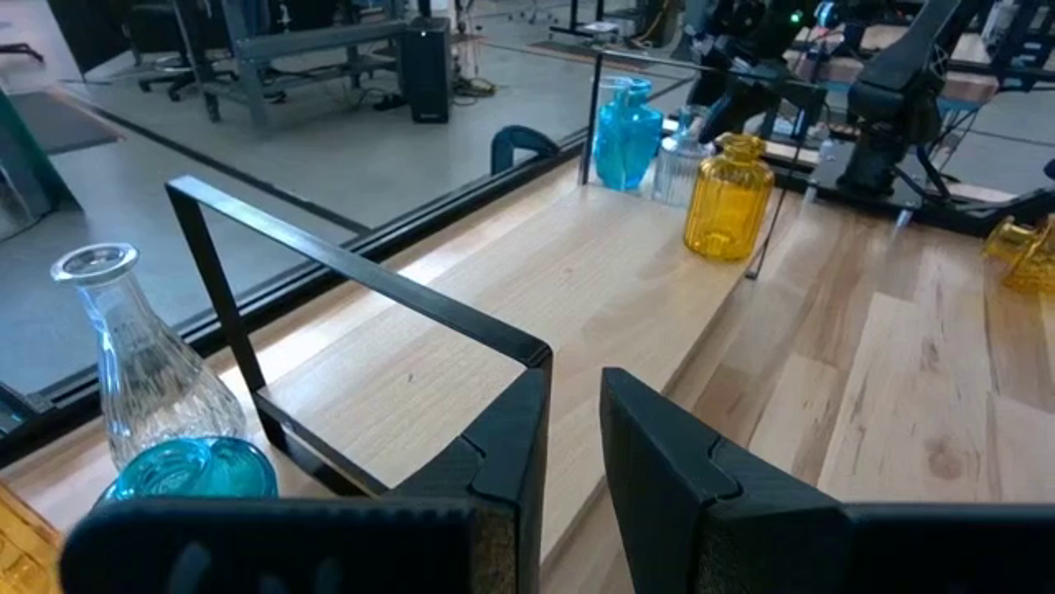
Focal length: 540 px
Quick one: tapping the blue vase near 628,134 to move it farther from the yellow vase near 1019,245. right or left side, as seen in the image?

Right

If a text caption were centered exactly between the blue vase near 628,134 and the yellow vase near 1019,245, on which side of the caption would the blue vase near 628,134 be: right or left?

Left

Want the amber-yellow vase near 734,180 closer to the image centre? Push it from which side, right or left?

Right

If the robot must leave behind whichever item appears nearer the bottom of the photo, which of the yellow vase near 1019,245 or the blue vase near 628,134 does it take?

The blue vase

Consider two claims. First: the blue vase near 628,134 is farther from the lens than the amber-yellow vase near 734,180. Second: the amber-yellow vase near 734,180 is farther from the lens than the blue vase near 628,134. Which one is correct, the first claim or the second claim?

The first claim

